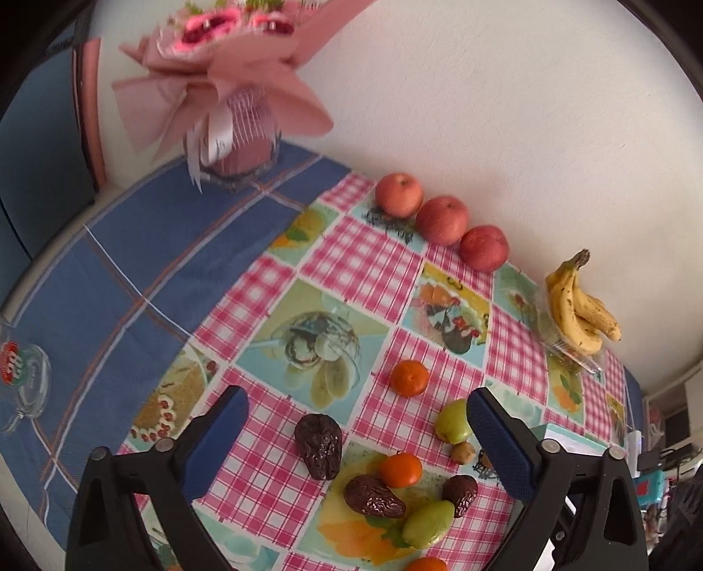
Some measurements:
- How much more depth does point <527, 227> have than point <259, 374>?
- About 16 cm
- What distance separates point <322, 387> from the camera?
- About 24 cm
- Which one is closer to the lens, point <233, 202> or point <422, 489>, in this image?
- Point <422, 489>
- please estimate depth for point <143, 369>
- About 19 cm
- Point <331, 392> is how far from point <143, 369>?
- About 18 cm
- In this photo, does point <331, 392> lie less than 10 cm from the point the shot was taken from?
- No
